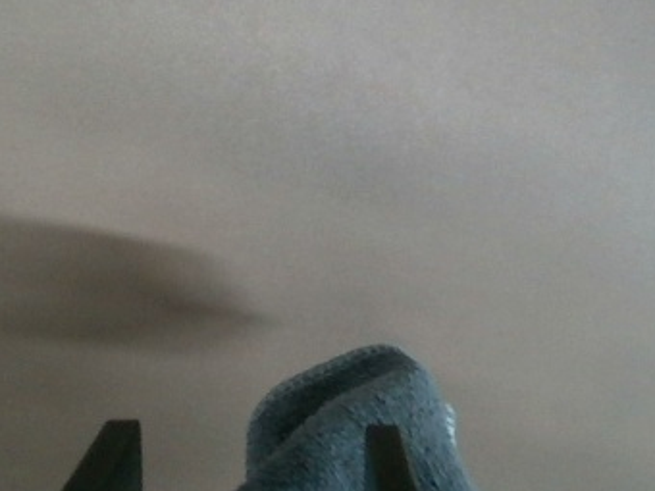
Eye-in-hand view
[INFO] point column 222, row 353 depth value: 0.357 metres
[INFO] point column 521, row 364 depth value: 0.445 metres
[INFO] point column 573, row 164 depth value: 0.414 metres
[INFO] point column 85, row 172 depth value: 0.301 metres
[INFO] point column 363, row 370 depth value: 0.233 metres
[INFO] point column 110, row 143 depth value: 0.302 metres
